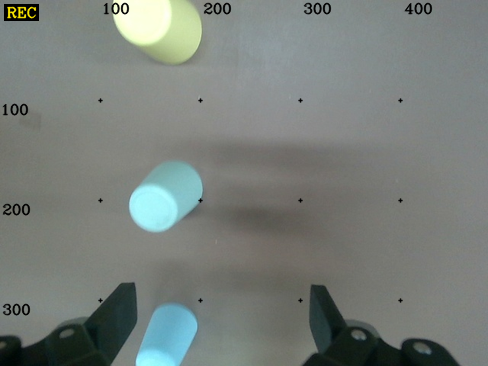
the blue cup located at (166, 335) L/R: left
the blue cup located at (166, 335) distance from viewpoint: 41 cm
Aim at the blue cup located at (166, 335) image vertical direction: down
